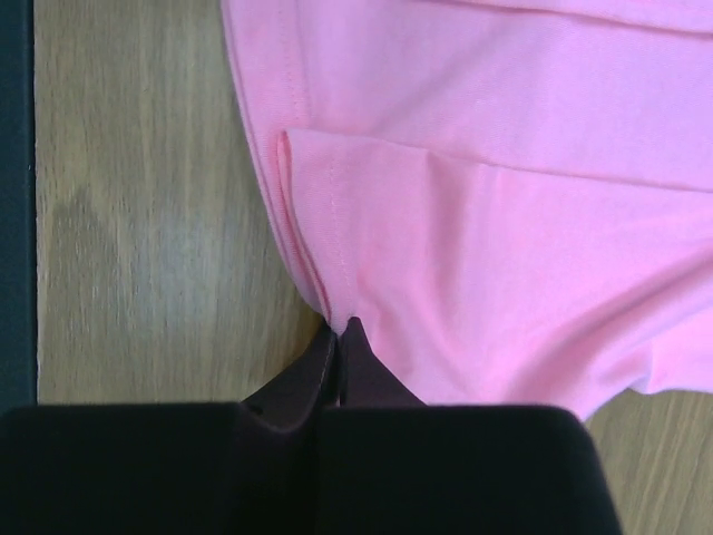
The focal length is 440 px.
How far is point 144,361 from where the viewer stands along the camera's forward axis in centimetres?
17.0

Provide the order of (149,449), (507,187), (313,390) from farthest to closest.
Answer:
1. (507,187)
2. (313,390)
3. (149,449)

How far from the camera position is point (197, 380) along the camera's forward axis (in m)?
0.174

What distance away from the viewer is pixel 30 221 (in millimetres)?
151

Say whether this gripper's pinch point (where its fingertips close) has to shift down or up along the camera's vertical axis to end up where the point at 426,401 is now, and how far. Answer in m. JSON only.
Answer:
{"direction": "down", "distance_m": 0.036}

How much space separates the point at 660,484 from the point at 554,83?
202 mm

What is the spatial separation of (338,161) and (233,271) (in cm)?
5.6

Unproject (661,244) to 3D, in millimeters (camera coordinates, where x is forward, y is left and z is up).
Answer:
(182, -126, 11)

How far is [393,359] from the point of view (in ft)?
0.586

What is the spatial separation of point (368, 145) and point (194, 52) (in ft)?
0.212

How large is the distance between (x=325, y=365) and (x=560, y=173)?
0.405 ft

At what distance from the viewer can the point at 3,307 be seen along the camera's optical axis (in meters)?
0.158

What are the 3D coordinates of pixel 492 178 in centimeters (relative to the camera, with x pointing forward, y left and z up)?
(16.4, -5.0, 3.4)

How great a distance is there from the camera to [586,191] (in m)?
0.172

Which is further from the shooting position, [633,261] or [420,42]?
[633,261]

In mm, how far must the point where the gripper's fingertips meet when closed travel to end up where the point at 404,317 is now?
34

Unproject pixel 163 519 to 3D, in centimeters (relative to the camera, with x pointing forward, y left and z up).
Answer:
(2.9, 1.3, -1.7)

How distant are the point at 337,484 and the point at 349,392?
0.055m

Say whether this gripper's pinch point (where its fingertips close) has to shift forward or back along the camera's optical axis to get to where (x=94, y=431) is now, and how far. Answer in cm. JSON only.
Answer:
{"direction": "back", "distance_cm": 11.6}

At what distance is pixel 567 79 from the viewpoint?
0.159 m

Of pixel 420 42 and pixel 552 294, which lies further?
pixel 552 294

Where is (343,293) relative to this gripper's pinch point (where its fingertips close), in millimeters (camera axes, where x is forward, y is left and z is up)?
(15, 0, 11)

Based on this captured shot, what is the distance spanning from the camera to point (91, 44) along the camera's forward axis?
13.9 cm

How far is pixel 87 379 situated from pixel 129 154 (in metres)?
0.088

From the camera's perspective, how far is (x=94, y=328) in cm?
16.4

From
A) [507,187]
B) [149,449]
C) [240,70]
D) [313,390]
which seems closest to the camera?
[149,449]
